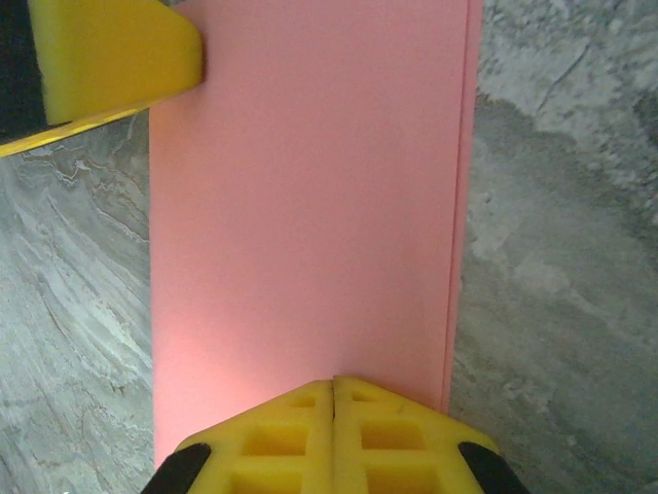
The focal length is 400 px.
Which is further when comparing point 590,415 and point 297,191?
point 297,191

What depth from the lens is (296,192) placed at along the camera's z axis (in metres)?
0.09

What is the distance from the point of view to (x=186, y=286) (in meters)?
0.12

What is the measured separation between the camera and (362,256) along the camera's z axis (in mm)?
86

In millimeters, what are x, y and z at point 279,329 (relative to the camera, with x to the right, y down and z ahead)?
(-13, 21, 104)

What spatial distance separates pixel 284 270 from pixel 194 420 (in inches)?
2.84

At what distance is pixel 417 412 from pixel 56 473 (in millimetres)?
251

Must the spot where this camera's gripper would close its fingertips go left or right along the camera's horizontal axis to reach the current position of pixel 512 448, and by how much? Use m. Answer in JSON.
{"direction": "right", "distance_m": 0.033}

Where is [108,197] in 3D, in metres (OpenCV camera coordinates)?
(-0.082, -0.019, 0.147)

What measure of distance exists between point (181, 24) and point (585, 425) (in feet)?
0.39

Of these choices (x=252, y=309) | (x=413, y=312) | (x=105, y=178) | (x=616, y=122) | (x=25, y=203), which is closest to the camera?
(x=616, y=122)

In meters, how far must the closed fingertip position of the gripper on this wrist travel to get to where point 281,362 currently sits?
0.02

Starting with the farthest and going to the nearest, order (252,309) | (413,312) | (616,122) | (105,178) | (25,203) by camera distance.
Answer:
(25,203)
(105,178)
(252,309)
(413,312)
(616,122)

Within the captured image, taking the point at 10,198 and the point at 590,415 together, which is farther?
the point at 10,198

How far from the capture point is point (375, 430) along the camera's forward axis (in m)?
0.07

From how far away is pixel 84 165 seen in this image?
0.15 m

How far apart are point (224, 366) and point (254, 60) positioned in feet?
0.28

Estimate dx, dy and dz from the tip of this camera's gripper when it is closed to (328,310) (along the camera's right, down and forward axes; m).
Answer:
(-0.001, -0.021, 0.000)

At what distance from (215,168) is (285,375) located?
0.06 m

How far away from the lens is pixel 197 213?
0.12 metres

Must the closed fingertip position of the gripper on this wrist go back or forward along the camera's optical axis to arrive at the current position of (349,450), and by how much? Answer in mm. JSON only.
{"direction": "back", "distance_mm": 32}

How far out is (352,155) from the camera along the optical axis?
8.4 cm

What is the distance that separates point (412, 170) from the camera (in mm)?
77

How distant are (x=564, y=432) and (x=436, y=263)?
36 millimetres

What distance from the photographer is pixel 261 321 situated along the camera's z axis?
0.352 feet

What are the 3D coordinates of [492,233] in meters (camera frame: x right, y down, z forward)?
(0.028, -0.003, 0.070)
